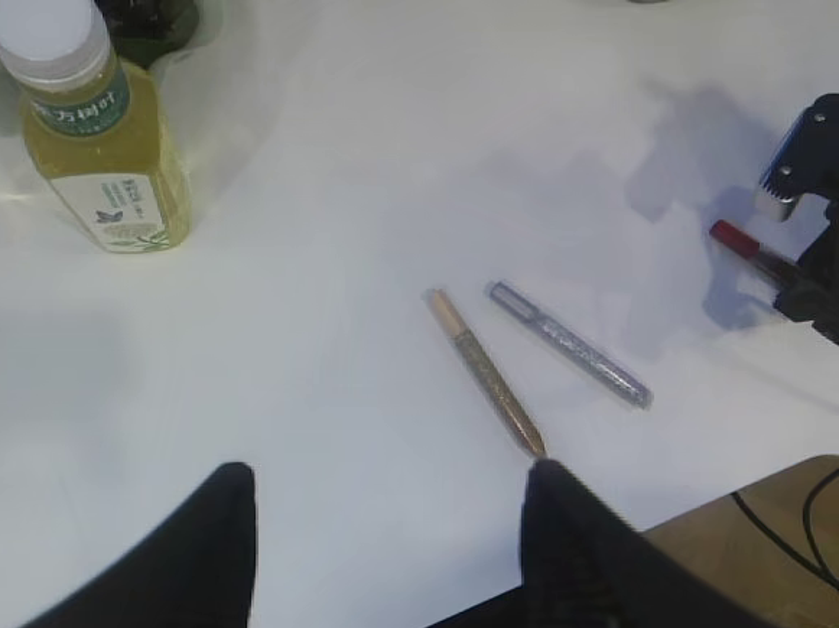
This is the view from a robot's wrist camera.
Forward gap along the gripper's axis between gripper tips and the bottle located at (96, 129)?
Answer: 0.212m
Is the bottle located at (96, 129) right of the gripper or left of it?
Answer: left
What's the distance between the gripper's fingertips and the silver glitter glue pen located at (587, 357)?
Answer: 0.376m
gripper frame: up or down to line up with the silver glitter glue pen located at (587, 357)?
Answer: down
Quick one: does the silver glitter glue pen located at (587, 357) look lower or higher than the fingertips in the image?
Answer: higher
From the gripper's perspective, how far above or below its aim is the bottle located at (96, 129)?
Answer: up: 0.040m
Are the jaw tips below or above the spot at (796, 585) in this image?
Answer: above
